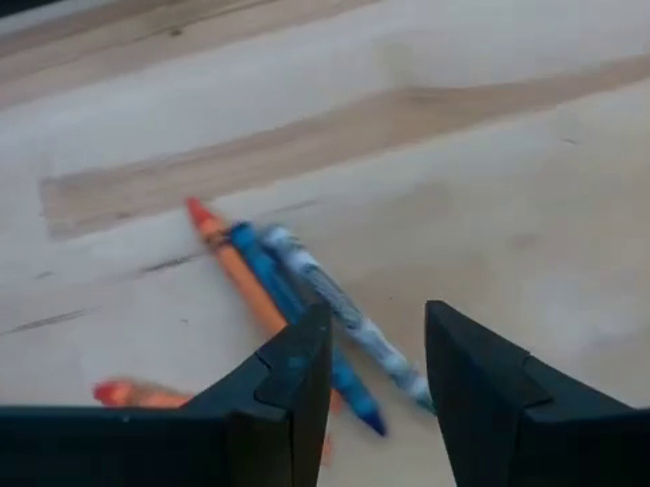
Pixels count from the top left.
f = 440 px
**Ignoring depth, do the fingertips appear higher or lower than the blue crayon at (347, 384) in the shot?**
higher

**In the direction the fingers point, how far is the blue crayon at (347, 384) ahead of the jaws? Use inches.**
1.2 inches

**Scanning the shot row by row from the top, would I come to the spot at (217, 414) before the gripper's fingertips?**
no

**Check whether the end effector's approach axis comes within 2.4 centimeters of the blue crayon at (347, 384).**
no

